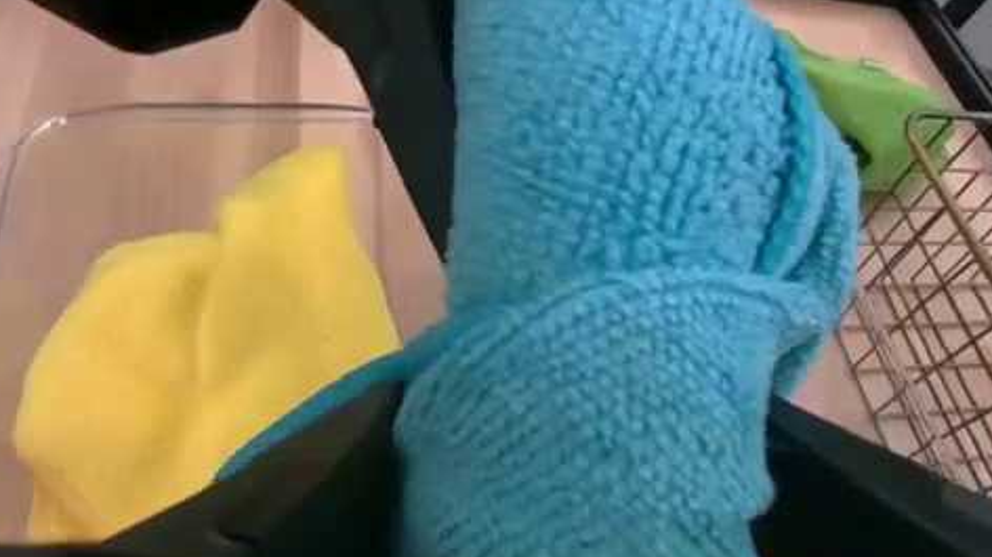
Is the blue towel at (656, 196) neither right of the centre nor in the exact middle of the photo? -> No
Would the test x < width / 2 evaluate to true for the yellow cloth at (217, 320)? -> Yes
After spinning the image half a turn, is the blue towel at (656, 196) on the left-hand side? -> Yes
